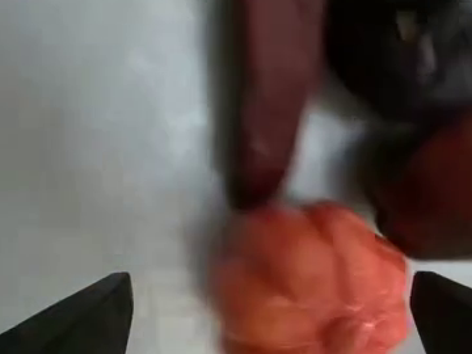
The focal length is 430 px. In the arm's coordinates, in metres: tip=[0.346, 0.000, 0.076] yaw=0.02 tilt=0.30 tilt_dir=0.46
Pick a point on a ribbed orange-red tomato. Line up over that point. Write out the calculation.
Ribbed orange-red tomato: pixel (311, 303)
Going straight down, the gripper lands at: (229, 246)
Gap right in the picture ≈ 0.022 m
Gap up in the picture ≈ -0.015 m
Picture right, in the arm's axes = (cos(yaw), sin(yaw)) = (cos(0.02), sin(0.02)) = (1.000, 0.020)
Picture up, in the arm's axes = (-sin(yaw), cos(yaw)) = (-0.020, 1.000)
Move = gap right × picture right + gap up × picture up = 0.022 × (1.000, 0.020) + (-0.015) × (-0.020, 1.000) = (0.022, -0.015) m
New position = tip + move = (0.346, 0.000) + (0.022, -0.015) = (0.368, -0.015) m
Length of the move = √(0.022² + (-0.015)²) = 0.027 m
Lined up before the move (within 0.02 m)? 0.027 ≥ 0.02, so no
